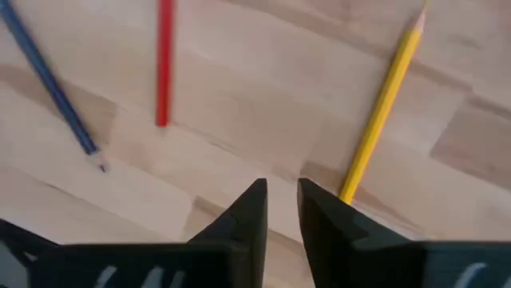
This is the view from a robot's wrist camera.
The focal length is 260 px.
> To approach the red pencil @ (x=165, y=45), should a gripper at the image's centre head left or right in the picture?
left
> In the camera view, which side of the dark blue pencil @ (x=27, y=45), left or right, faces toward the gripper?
right
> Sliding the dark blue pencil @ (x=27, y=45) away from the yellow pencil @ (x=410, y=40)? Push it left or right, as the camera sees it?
left
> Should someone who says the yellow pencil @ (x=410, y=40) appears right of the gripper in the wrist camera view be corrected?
no
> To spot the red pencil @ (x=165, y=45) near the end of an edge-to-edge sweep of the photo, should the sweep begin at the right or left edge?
right
